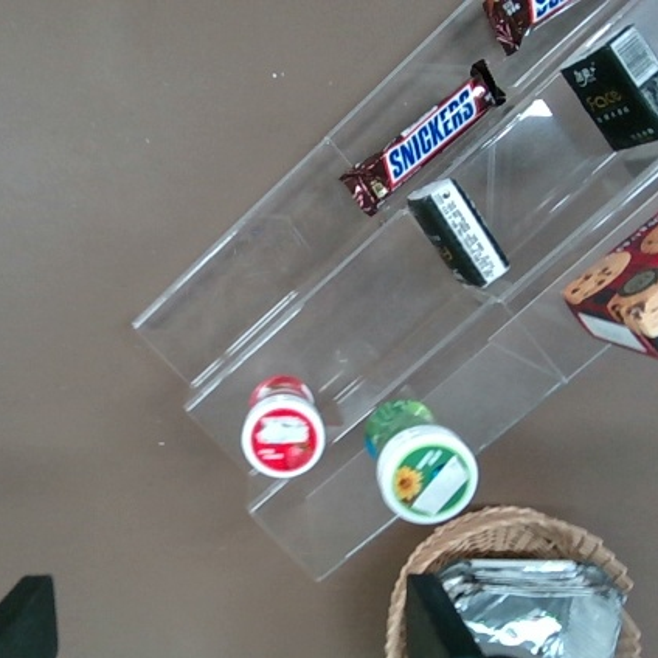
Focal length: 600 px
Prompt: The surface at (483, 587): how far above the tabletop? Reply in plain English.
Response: Its height is 0.080 m.

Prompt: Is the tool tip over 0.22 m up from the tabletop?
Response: yes

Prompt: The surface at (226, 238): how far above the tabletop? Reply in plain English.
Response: Its height is 0.000 m.

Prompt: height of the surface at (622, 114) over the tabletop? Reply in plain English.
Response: It's 0.124 m up.

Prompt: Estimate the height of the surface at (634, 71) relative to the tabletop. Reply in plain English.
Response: It's 0.146 m up.

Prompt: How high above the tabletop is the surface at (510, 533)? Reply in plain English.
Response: It's 0.042 m up.

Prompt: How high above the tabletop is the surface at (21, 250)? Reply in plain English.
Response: It's 0.000 m up.

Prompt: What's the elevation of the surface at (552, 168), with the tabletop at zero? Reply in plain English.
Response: It's 0.015 m up.

